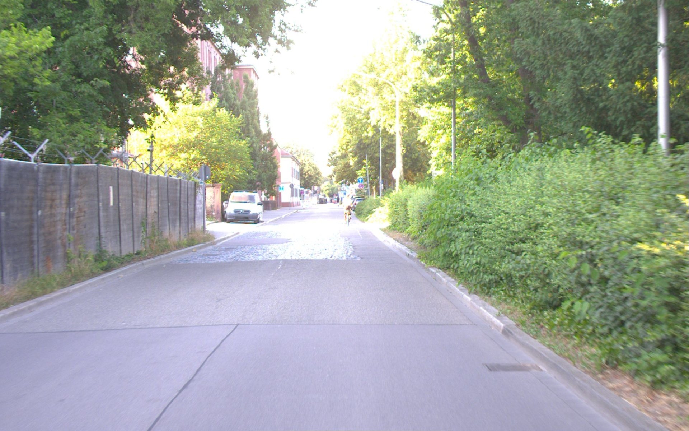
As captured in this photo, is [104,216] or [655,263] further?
[104,216]

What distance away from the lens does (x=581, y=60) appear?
18.8 m

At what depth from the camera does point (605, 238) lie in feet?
36.1

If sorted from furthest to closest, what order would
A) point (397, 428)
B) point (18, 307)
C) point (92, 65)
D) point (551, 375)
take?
point (92, 65), point (18, 307), point (551, 375), point (397, 428)

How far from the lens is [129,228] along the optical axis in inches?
1109

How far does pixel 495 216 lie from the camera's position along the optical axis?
690 inches

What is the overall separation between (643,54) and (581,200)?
5.75m

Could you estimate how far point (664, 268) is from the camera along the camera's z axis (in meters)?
9.22

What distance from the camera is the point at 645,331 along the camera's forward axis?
944 centimetres

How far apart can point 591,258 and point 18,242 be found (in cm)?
1160

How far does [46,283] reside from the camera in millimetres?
19593

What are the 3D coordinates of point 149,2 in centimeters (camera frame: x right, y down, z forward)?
(-392, -422, 2505)

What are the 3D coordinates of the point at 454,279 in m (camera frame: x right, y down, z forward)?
(2.00, 1.20, 21.81)

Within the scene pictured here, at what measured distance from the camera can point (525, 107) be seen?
42.5m

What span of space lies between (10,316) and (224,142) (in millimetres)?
59225

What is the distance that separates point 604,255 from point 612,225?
0.91 feet

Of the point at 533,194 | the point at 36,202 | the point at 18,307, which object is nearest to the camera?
the point at 533,194

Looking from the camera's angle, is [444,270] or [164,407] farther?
[444,270]

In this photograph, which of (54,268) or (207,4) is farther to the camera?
(207,4)

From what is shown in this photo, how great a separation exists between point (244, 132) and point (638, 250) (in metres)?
70.7

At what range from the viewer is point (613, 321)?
10952 millimetres

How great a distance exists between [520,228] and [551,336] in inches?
113

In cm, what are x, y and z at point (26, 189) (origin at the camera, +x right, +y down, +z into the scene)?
(-503, -35, 1963)
